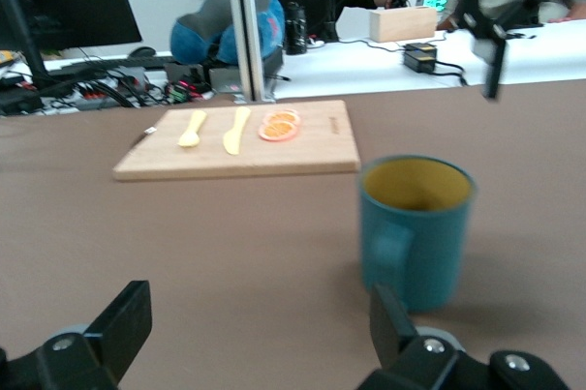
[request] How much lateral travel brings the tool tip in line with the cup at pixel (415, 196)? A rough figure will do.
[reply] Right: 118 mm
[request] Let me know the depth of the cup at pixel (415, 196). A rough figure will do.
[reply] ~308 mm
